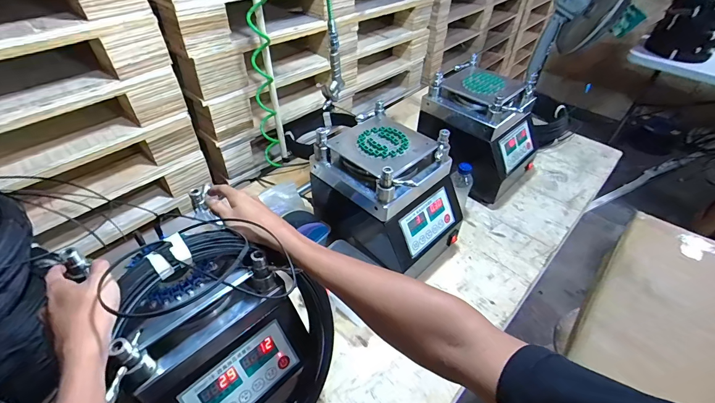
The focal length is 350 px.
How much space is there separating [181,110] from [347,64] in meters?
0.610

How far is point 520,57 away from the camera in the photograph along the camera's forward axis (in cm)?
246.2

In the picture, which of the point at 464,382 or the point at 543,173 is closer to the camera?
the point at 464,382

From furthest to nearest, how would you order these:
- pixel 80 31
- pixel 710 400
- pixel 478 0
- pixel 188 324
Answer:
pixel 478 0
pixel 710 400
pixel 80 31
pixel 188 324

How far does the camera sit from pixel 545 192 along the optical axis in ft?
3.414

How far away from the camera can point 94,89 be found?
29.04 inches

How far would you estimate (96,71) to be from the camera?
787 mm

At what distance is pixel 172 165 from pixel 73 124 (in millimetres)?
226

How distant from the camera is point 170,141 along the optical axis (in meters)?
0.912

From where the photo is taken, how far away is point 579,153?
1.206m

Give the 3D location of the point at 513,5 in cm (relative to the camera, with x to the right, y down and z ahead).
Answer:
(91.2, -114.3, 202.3)

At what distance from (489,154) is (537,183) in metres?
0.267

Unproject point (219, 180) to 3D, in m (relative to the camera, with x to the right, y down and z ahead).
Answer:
(-0.462, -0.071, 1.157)

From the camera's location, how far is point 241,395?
49.0cm

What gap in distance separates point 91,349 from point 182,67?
78.2cm

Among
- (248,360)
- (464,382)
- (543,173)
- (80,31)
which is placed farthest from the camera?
(543,173)

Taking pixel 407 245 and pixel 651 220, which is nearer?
pixel 407 245

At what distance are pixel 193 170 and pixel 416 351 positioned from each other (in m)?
0.873

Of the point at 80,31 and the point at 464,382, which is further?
the point at 80,31

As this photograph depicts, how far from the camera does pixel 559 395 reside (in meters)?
0.251

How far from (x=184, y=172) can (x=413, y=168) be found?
667 millimetres

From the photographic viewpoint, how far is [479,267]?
0.827 metres

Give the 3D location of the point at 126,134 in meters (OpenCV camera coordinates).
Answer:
(-0.551, -0.160, 0.826)
